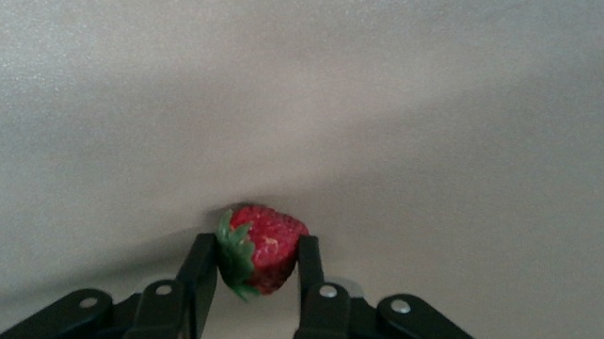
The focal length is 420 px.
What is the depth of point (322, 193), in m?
0.161
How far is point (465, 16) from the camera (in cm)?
14.9
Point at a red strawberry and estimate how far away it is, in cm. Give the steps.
Pixel: (258, 237)
Edges: (236, 292), (272, 209)
Apparent size = √((272 - 236)² + (292 - 209)²) = 90 px
Physical size ≈ 3.1 cm
Depth = focal length · physical size / apparent size = 420 · 3.1 / 90 = 14.5 cm
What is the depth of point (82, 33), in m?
0.141
